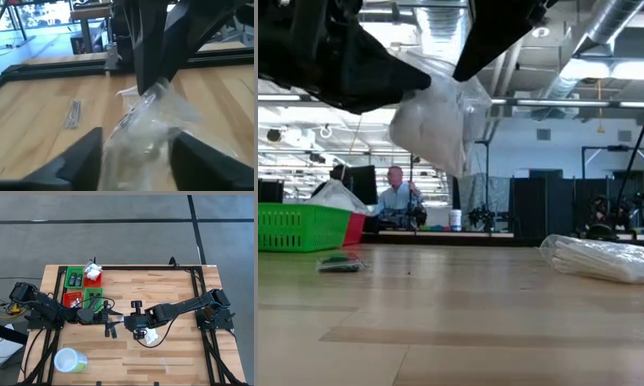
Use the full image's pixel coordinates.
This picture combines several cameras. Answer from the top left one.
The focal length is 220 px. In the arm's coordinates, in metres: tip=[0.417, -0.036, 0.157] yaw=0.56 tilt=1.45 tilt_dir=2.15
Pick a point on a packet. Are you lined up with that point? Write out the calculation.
Packet: at (147, 139)
Going straight down, the gripper lands at: (138, 135)
Offset right in the image ≈ 0.003 m
Offset up in the image ≈ -0.008 m
Image right, in the arm's axes = (cos(yaw), sin(yaw)) = (cos(0.56), sin(0.56)) = (0.847, 0.531)
Image up, in the arm's axes = (-sin(yaw), cos(yaw)) = (-0.531, 0.847)
Move = offset right × image right + offset up × image up = 0.003 × (0.847, 0.531) + (-0.008) × (-0.531, 0.847) = (0.007, -0.005) m
Target = tip + move = (0.417, -0.036) + (0.007, -0.005) = (0.424, -0.041) m
Length of the move = √(0.007² + (-0.005)²) = 0.009 m
Lined up (within 0.02 m)? 0.009 < 0.02, so yes
